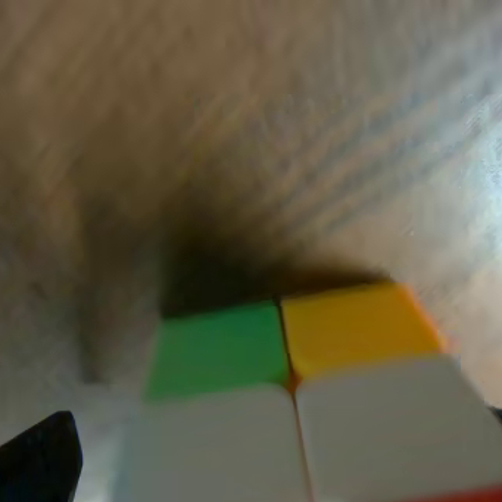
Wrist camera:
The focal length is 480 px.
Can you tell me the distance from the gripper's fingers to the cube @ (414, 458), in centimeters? approx 4 centimeters
